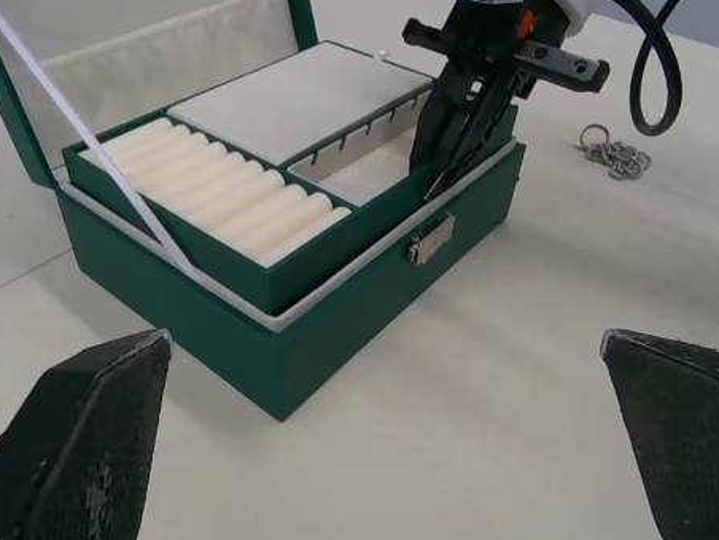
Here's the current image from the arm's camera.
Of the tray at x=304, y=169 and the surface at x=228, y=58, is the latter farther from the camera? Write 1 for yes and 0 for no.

1

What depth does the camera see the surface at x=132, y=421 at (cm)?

8.1 cm

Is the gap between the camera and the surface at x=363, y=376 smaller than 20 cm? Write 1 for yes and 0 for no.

0

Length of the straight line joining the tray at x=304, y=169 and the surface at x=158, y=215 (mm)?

86 mm

